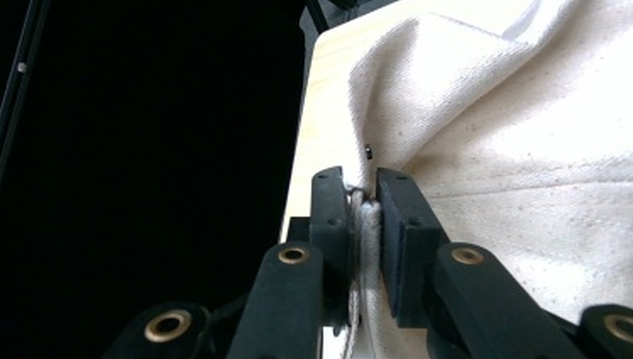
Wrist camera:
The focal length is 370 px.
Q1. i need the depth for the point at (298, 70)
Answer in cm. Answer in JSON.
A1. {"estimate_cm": 141.5}

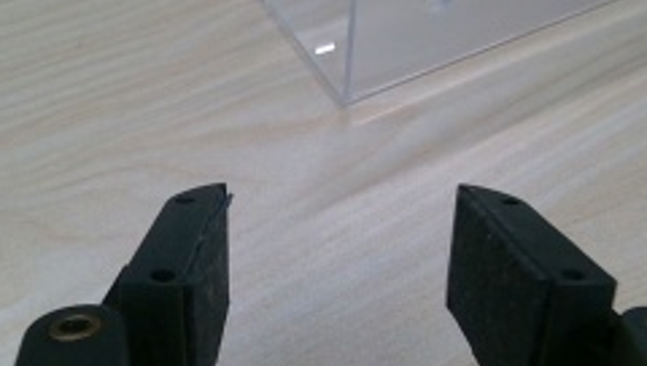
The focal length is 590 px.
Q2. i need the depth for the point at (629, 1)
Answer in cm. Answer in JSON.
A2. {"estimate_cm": 22.5}

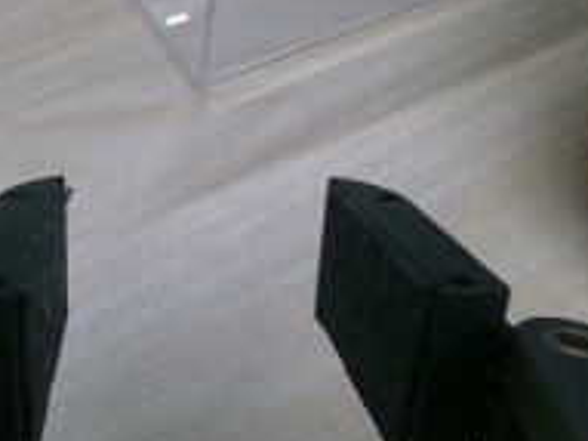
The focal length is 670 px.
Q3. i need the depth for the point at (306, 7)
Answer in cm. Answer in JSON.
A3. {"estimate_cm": 18.6}

